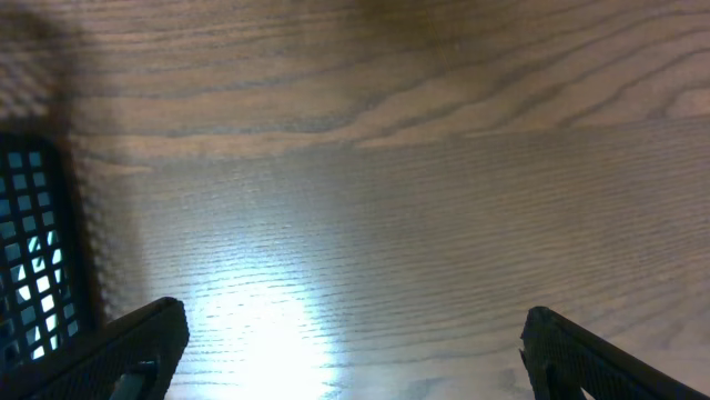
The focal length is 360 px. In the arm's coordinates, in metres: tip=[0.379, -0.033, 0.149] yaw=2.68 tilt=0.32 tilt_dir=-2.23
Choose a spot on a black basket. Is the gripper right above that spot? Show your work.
Black basket: pixel (46, 310)
Where the gripper would land: (337, 223)
Offset right in the picture ≈ -0.178 m
Offset up in the picture ≈ -0.047 m
Picture right, in the arm's axes = (cos(yaw), sin(yaw)) = (cos(2.68), sin(2.68)) = (-0.895, 0.445)
Picture up, in the arm's axes = (-sin(yaw), cos(yaw)) = (-0.445, -0.895)
Move = offset right × picture right + offset up × picture up = -0.178 × (-0.895, 0.445) + (-0.047) × (-0.445, -0.895) = (0.180, -0.037) m
Goal = tip + move = (0.379, -0.033) + (0.180, -0.037) = (0.559, -0.070) m
Distance to move = √(0.180² + (-0.037)²) = 0.184 m
Lined up (within 0.02 m)? 0.184 ≥ 0.02, so no
